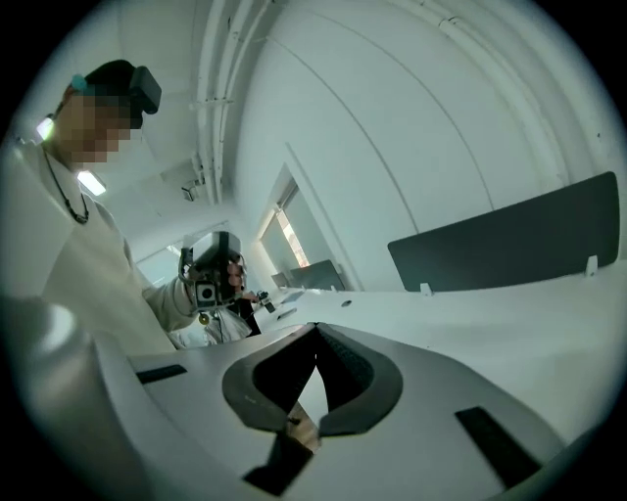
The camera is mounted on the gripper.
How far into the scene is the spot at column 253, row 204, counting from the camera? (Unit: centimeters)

roughly 186 centimeters

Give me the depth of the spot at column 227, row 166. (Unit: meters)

roughly 2.09 meters

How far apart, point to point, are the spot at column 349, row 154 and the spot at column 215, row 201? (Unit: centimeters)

roughly 269 centimeters

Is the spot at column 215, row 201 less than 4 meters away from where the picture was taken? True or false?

true

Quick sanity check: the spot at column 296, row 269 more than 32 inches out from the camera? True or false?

true

